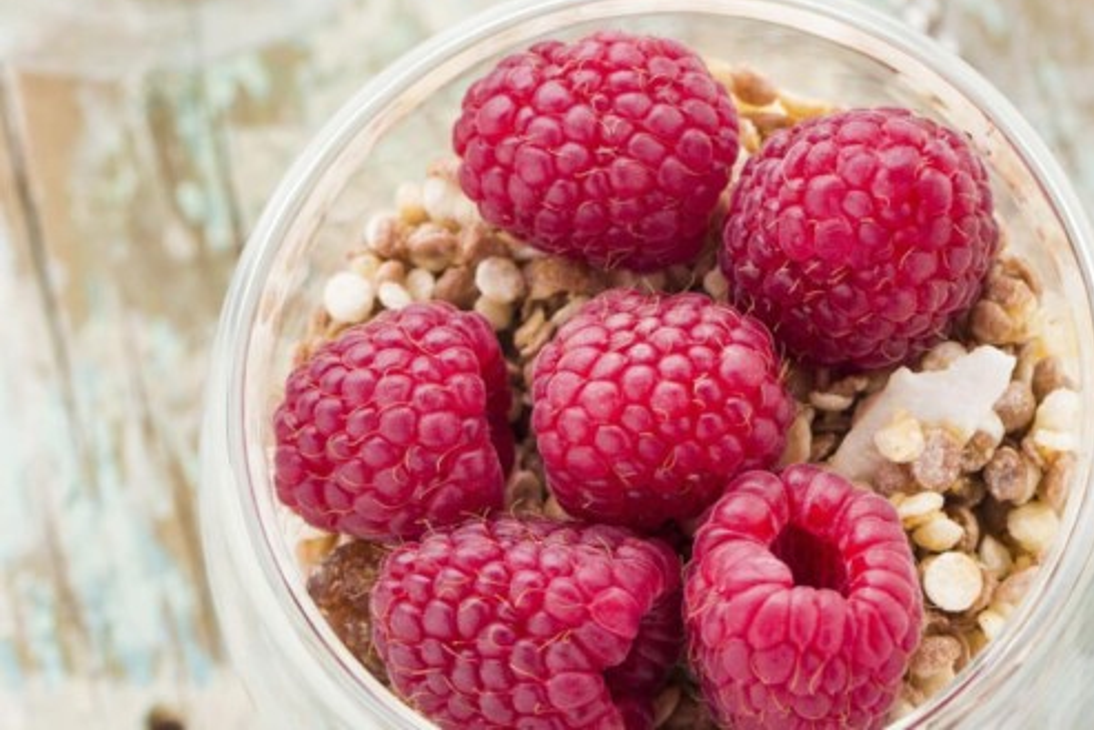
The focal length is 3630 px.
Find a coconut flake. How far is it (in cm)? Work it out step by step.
Location: (928, 404)
Edge pixels: (828, 462), (1015, 360)
Span in pixels = sqrt((1015 - 828)^2 + (462 - 360)^2) = 213 px
Actual span: about 1.7 cm
Distance = focal length * actual span / span in pixels = 3630 * 1.7 / 213 = 29.0 cm
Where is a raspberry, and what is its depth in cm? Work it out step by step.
Location: (529, 624)
Edge pixels: (373, 622), (680, 626)
Span in pixels = sqrt((680 - 373)^2 + (626 - 622)^2) = 307 px
Actual span: about 2.3 cm
Distance = focal length * actual span / span in pixels = 3630 * 2.3 / 307 = 27.2 cm
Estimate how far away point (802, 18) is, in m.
0.307
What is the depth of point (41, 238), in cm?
35.5
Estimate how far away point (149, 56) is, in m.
0.352
